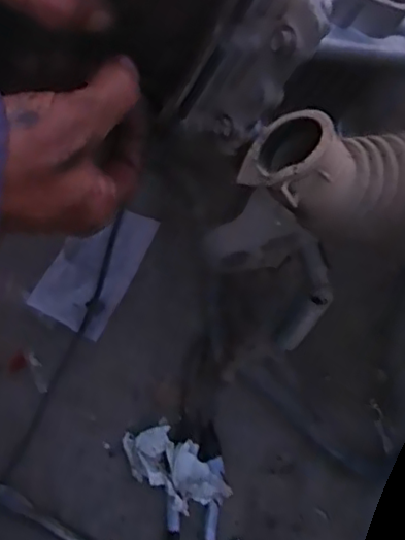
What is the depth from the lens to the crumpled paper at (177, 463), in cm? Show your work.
Opposite edges: (131, 434), (218, 504)
True span across the view ≈ 9.3 cm
Apparent span = √((218 - 131)² + (504 - 434)²) = 112 px
Focal length ≈ 630 px
Depth = focal length × true span / apparent span = 630 × 9.3 / 112 = 52.3 cm
